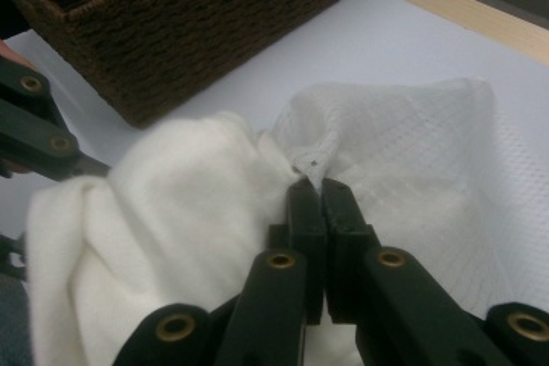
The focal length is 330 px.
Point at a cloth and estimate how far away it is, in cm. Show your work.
Pixel: (170, 206)
Opposite edges: (29, 304), (287, 161)
Apparent size = √((287 − 29)² + (304 − 161)²) = 295 px
True size ≈ 9.6 cm
Depth = focal length × true size / apparent size = 330 × 9.6 / 295 = 10.7 cm
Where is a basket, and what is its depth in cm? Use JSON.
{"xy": [177, 46], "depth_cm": 28.8}
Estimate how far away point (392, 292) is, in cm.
6.0
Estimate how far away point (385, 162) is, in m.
0.190
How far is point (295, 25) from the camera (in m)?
0.378
